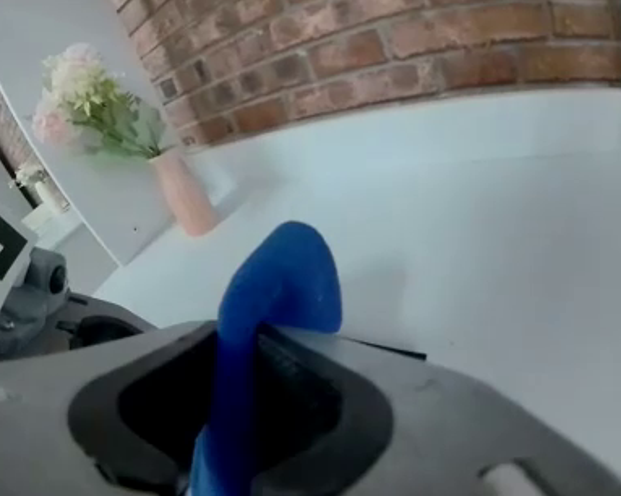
Input: Which is farther from the spot the photo was taken from, the point at x=192, y=141 or the folded blue cloth at x=268, y=310?
a. the folded blue cloth at x=268, y=310
b. the point at x=192, y=141
Output: b
Input: What's nearer the camera in this picture, the point at x=161, y=106 or the point at x=128, y=289?
a. the point at x=161, y=106
b. the point at x=128, y=289
Output: b
Input: distance from camera to the point at x=357, y=333?
a. 29 centimeters
b. 12 centimeters
c. 19 centimeters
Output: c
Input: Check whether the distance from the camera to the point at x=219, y=180 is below 34 centimeters.
a. No
b. Yes
Output: a
Input: Tell me the distance from the camera to the point at x=234, y=193.
a. 83 centimeters
b. 40 centimeters
Output: b
